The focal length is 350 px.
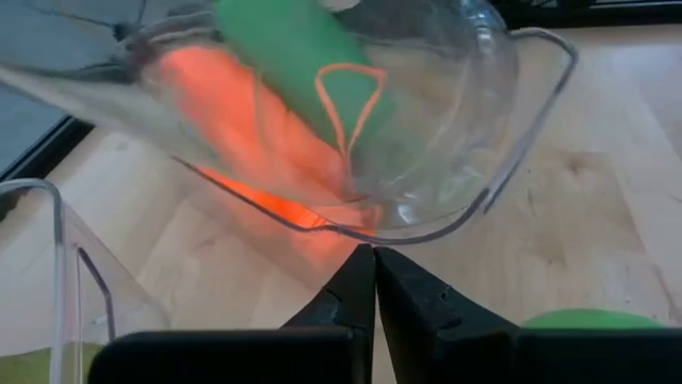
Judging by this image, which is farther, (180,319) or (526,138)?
(526,138)

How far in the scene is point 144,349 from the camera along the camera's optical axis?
0.035m

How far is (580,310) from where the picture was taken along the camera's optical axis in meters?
0.190

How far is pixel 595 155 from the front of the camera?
26.2 cm

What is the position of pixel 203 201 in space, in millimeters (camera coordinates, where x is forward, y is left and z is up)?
(280, 115, -4)

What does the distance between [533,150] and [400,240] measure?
0.447 feet

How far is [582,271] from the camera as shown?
205mm

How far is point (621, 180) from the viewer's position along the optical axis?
24.3cm

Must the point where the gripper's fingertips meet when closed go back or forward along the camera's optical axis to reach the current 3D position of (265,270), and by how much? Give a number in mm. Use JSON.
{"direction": "forward", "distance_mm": 122}

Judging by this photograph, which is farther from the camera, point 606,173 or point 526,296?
point 606,173

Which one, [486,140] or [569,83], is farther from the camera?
[569,83]

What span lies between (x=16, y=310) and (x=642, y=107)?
1.652 ft

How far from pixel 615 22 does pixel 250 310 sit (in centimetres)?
46.5

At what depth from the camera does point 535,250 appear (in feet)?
0.712

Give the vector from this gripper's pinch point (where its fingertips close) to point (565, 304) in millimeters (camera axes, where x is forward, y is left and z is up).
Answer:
(84, -115, -42)

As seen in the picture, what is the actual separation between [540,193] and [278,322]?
0.654ft

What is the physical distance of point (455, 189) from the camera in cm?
25.3

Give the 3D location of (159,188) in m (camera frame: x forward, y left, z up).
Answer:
(0.297, 0.160, 0.007)

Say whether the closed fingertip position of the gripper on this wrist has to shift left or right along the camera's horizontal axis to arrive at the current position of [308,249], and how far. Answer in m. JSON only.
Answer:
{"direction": "left", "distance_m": 0.035}

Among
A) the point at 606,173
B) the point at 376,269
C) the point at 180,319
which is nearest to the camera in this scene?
the point at 376,269

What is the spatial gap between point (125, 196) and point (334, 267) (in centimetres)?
19.9

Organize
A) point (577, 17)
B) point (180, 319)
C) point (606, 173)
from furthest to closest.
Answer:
1. point (577, 17)
2. point (606, 173)
3. point (180, 319)

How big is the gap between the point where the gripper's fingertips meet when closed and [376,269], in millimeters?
18

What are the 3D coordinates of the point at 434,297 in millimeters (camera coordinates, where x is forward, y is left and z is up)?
(71, -19, -21)

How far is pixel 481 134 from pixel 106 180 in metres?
0.333

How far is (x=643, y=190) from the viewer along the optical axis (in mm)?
236

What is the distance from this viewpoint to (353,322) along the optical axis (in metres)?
0.060
